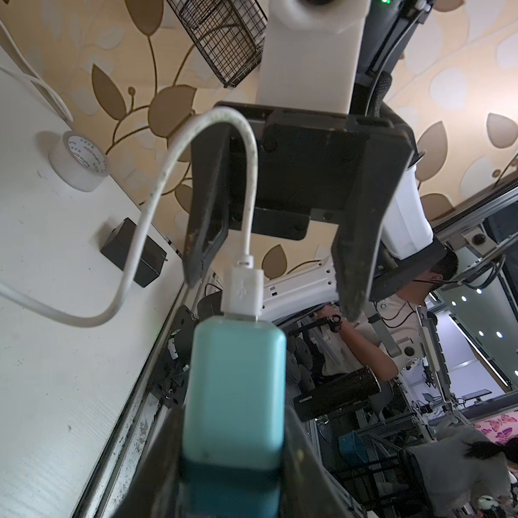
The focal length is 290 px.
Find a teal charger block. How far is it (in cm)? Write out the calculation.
Pixel: (233, 425)
Opposite edges: (188, 388), (284, 398)
Span in the image = sqrt((284 - 188)^2 + (398 - 388)^2) = 97 px
True span ≈ 2.7 cm
Depth = focal length * true span / span in the image = 290 * 2.7 / 97 = 8.1 cm
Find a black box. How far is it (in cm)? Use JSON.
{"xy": [115, 249], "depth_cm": 49.7}
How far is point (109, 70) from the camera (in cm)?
62.4
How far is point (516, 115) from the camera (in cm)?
57.6
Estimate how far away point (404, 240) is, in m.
0.34
